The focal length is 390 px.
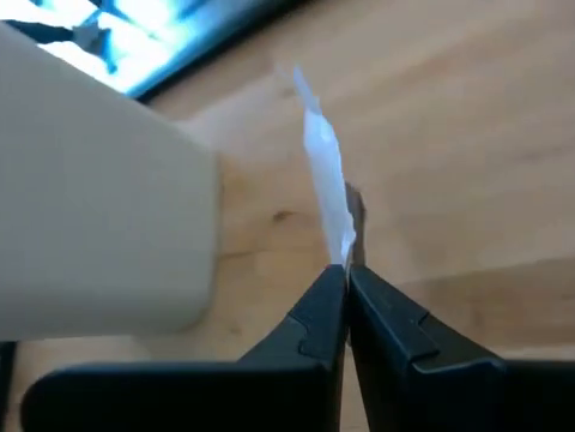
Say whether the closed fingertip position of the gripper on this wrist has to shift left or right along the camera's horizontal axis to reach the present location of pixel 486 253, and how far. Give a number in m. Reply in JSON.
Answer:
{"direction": "right", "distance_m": 0.100}

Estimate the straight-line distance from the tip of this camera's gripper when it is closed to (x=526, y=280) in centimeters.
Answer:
15.1

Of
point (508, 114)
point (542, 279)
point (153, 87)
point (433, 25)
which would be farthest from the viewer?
point (153, 87)

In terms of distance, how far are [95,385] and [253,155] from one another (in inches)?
13.37

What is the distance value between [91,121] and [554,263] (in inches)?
12.15

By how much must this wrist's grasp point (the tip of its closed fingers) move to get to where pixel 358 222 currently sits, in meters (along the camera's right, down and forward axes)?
(0.034, -0.014, 0.172)

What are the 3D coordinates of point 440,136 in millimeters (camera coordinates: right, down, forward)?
(104, -54, 256)

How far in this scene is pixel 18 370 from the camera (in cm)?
55.0

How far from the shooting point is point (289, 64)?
0.37 meters

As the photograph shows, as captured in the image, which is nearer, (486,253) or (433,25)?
(486,253)

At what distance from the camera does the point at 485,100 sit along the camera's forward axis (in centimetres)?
24.2

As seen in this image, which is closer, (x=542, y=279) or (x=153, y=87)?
(x=542, y=279)

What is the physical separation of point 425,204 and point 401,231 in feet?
0.08

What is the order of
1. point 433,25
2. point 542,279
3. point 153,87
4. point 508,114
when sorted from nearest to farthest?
point 542,279 → point 508,114 → point 433,25 → point 153,87

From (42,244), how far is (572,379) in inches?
10.67

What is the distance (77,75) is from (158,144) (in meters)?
0.07

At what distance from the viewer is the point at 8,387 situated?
551 mm

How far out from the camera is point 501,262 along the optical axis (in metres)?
0.21

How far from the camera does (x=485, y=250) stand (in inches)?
8.72

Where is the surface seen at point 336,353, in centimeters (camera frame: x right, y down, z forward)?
(0.8, 2.2, 6.1)

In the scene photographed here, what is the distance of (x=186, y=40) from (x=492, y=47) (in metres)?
0.33

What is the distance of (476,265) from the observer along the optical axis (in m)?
0.22

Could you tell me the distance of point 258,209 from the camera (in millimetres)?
346

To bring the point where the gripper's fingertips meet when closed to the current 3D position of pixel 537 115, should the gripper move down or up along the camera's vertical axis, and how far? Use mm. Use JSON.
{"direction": "up", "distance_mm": 79}

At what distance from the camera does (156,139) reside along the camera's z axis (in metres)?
0.33

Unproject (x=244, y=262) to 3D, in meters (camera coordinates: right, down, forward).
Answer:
(-0.036, 0.040, 0.340)

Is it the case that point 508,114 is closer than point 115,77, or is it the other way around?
point 508,114
